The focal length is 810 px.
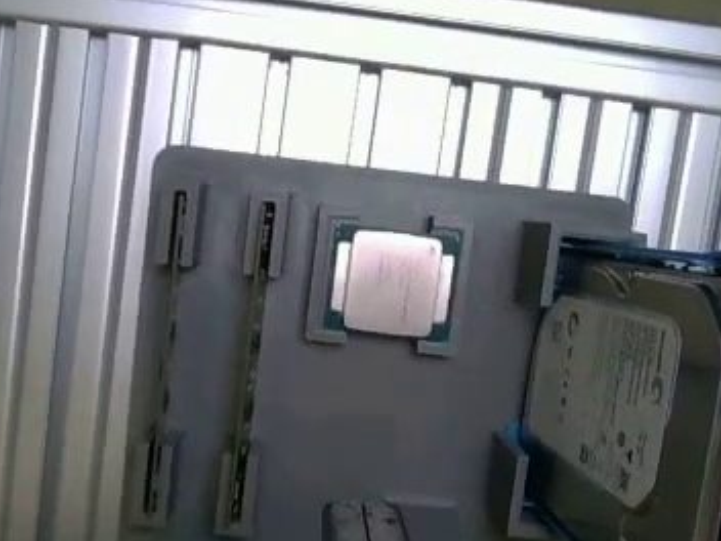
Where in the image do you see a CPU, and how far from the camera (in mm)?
(394, 285), 338 mm

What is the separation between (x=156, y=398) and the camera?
349mm

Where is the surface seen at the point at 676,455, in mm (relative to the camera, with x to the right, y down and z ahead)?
(88, 52, 230)

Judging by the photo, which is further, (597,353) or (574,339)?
(574,339)

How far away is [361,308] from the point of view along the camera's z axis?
338 millimetres

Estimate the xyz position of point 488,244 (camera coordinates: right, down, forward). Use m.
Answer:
(0.055, -0.011, 0.354)

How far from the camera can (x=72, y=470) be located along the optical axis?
35.2 centimetres

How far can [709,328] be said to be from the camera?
0.222 metres

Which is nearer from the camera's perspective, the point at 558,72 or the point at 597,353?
the point at 597,353

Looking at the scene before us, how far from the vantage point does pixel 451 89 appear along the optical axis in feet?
1.182

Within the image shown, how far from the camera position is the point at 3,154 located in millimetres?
346

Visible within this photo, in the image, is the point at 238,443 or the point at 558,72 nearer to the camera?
the point at 238,443

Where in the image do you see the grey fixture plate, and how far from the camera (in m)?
[461, 449], 0.359 m

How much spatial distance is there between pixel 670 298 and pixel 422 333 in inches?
4.67

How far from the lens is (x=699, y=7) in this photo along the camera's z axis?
4.041 ft

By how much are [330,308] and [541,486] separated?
0.363ft

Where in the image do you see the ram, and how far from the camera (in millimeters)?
(242, 382), 346 millimeters

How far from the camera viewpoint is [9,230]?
34.5cm

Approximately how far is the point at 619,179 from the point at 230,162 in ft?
0.563

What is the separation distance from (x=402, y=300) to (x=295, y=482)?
0.310ft

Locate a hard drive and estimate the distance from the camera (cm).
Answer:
[642,414], 25.2 cm
